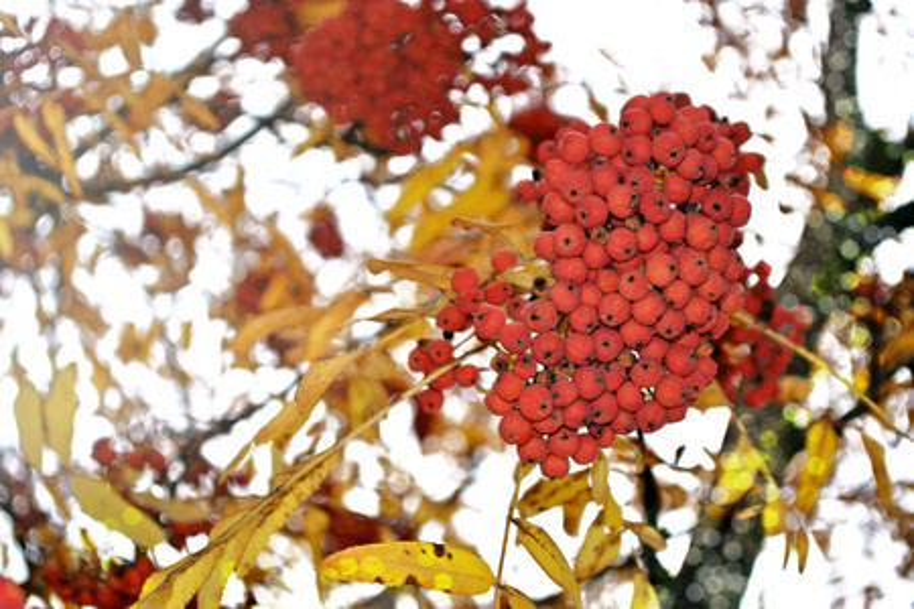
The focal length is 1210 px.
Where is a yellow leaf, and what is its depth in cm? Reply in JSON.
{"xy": [411, 567], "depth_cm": 33.3}
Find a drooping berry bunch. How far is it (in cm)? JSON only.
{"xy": [616, 283], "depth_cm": 35.4}
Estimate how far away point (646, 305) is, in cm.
34.8
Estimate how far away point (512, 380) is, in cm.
35.8
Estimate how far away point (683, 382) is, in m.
0.357
